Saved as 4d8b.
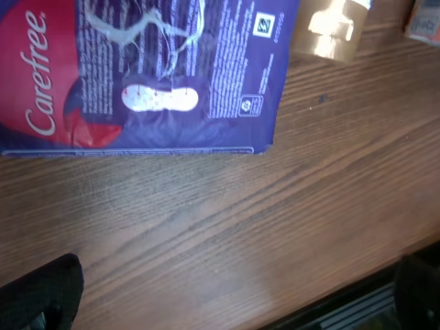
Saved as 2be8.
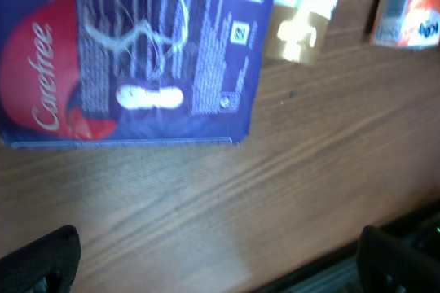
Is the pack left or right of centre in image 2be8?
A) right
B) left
B
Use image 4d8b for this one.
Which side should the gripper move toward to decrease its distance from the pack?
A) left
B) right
A
